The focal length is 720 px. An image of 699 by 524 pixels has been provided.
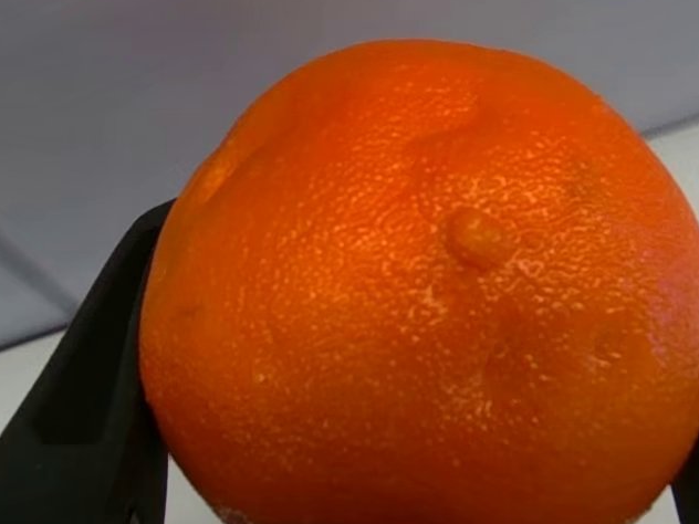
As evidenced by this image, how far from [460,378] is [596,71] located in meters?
0.177

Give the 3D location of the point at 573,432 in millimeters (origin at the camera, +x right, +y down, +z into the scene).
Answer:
(20, 15, 63)

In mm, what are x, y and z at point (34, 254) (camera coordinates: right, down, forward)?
(-85, -2, 194)

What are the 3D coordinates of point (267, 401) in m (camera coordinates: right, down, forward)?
(-0.007, 0.013, 0.065)

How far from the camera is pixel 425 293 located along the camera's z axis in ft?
0.207

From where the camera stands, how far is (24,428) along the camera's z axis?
76mm

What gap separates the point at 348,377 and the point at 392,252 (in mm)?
12

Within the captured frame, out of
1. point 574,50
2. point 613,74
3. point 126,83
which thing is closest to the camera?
point 126,83

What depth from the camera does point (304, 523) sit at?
0.067m

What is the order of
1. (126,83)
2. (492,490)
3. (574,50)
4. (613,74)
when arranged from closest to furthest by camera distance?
(492,490), (126,83), (574,50), (613,74)

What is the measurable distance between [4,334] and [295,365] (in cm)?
19.8

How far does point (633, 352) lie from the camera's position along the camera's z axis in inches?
2.59

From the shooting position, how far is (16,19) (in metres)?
0.122

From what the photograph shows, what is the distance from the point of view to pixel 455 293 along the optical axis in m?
0.063

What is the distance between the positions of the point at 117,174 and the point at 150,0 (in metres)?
0.057

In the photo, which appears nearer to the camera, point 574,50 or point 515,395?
point 515,395

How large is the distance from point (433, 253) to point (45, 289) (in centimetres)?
17.9

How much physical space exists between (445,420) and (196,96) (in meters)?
0.117

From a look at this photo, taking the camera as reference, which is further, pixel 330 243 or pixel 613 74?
pixel 613 74

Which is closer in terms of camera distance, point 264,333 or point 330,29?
point 264,333

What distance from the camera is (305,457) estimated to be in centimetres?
6.4

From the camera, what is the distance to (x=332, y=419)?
0.063 meters

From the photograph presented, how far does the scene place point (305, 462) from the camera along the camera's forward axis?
0.212 feet
